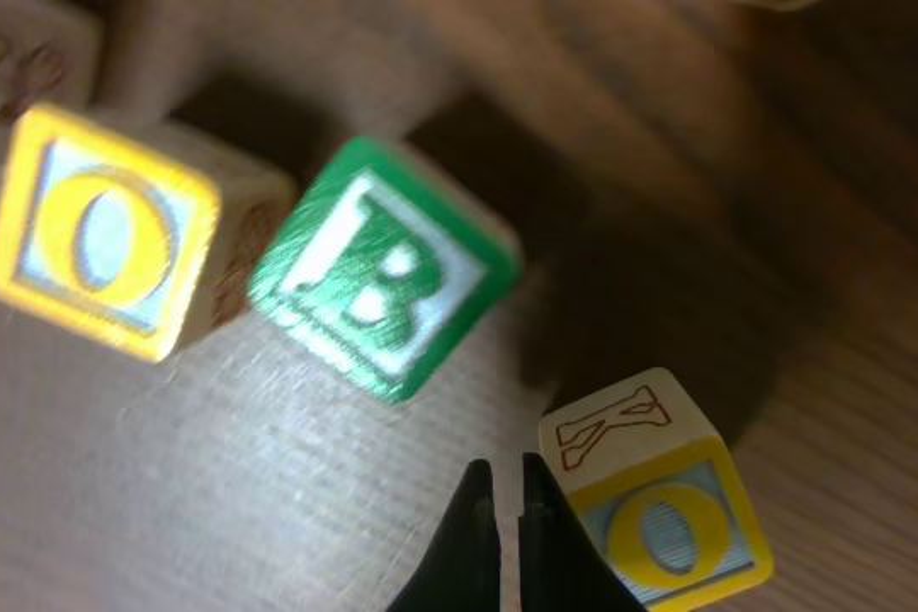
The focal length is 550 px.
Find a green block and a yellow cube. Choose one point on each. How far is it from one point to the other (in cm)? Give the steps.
Green block: at (388, 266), depth ≈ 8.0 cm
Yellow cube: at (634, 449), depth ≈ 9.2 cm
Difference in the image plane ≈ 4.9 cm
Depth difference = 9.2 - 8.0 = 1.2 cm
Straight-line distance = √(difference in the image plane² + depth difference²) = √(4.9² + 1.2²) = 5.0 cm
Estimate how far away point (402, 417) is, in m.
0.12
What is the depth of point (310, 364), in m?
0.12
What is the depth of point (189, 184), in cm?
7.8
